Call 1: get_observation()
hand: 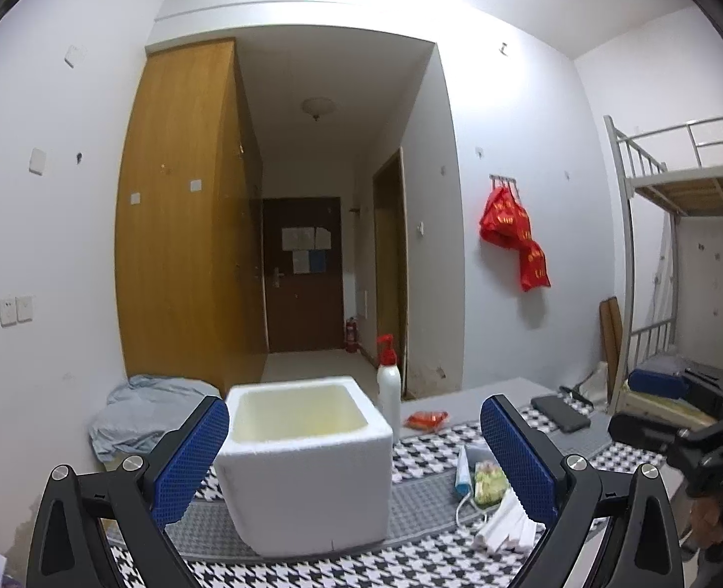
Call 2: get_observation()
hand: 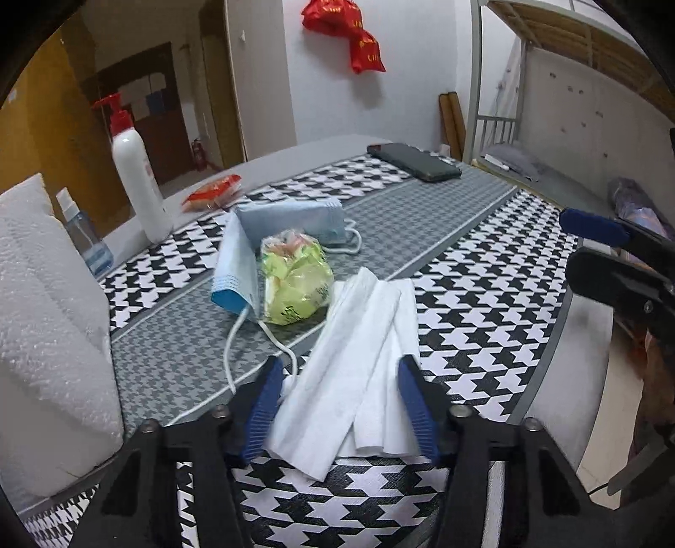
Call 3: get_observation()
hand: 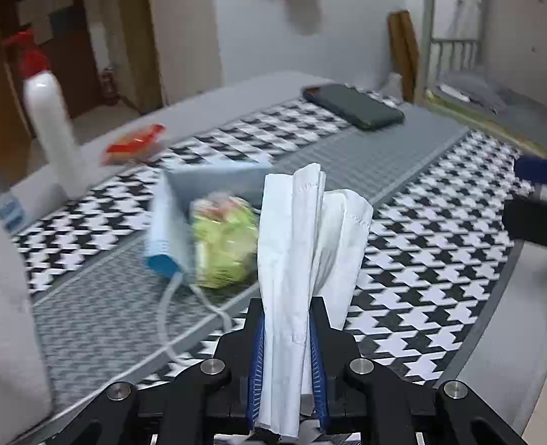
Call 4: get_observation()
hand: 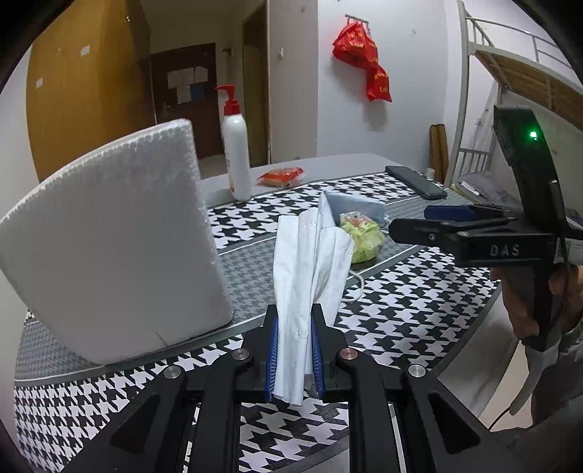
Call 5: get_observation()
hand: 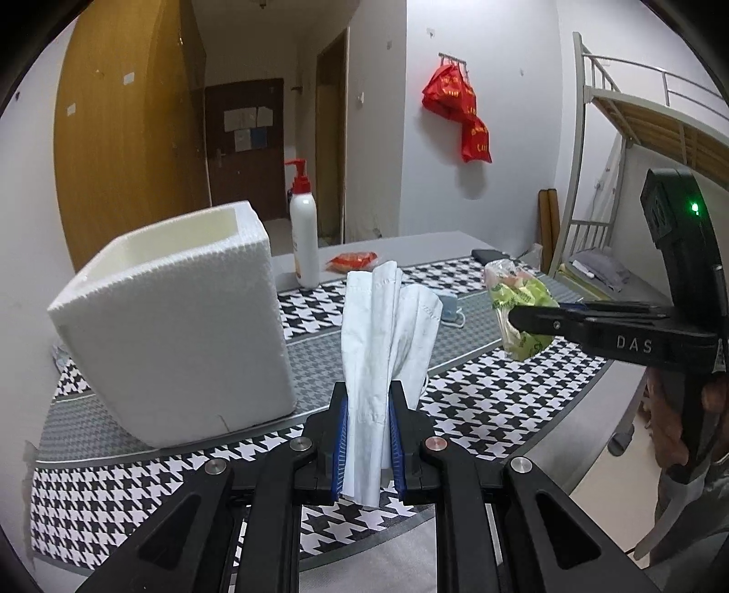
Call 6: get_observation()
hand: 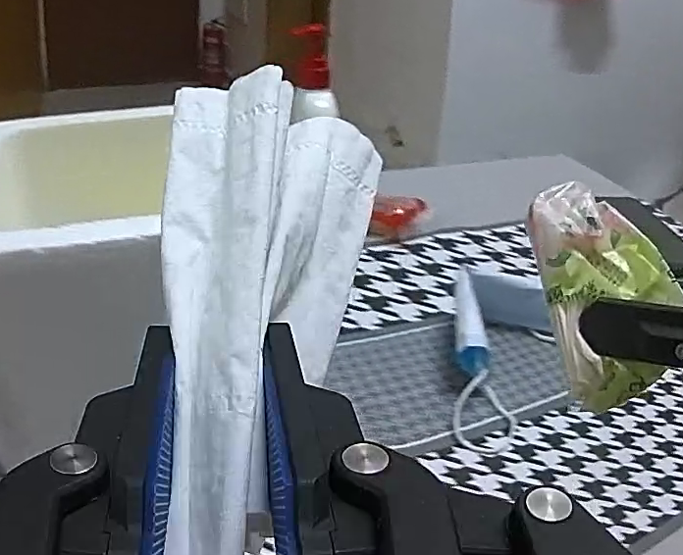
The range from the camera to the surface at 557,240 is 0.20 m.
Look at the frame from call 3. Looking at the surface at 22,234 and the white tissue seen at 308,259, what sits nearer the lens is the white tissue seen at 308,259.
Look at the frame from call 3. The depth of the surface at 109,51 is 2.73 m.
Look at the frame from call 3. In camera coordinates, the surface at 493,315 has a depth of 0.16 m.
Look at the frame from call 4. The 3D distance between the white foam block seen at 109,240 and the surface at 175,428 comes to 0.10 m.
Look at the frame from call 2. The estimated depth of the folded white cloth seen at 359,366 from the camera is 0.13 m.
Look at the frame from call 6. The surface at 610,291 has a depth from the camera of 0.20 m.
